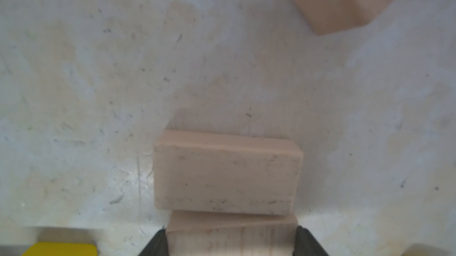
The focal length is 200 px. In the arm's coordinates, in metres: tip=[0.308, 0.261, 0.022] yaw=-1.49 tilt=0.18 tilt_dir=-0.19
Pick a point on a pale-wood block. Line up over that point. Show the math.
Pale-wood block: pixel (231, 251)
Going straight down, the gripper lands at: (235, 228)
Gap right in the image ≈ -0.002 m
Gap up in the image ≈ -0.002 m
Image right, in the arm's axes = (cos(yaw), sin(yaw)) = (cos(-1.49), sin(-1.49)) = (0.081, -0.997)
Image up, in the arm's axes = (-sin(yaw), cos(yaw)) = (0.997, 0.081)
Move = gap right × image right + gap up × image up = -0.002 × (0.081, -0.997) + (-0.002) × (0.997, 0.081) = (-0.002, 0.002) m
New position = tip + move = (0.308, 0.261) + (-0.002, 0.002) = (0.306, 0.263) m
Length of the move = √((-0.002)² + 0.002²) = 0.003 m
Lined up before the move (within 0.02 m)? 0.003 < 0.02, so yes
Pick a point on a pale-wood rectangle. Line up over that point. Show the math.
Pale-wood rectangle: pixel (228, 175)
Going straight down, the gripper lands at: (235, 228)
Gap right in the image ≈ -0.003 m
Gap up in the image ≈ 0.031 m
Image right, in the arm's axes = (cos(yaw), sin(yaw)) = (cos(-1.49), sin(-1.49)) = (0.081, -0.997)
Image up, in the arm's axes = (-sin(yaw), cos(yaw)) = (0.997, 0.081)
Move = gap right × image right + gap up × image up = -0.003 × (0.081, -0.997) + 0.031 × (0.997, 0.081) = (0.031, 0.006) m
New position = tip + move = (0.308, 0.261) + (0.031, 0.006) = (0.339, 0.267) m
Length of the move = √(0.031² + 0.006²) = 0.032 m
Lined up before the move (within 0.02 m)? 0.032 ≥ 0.02, so no
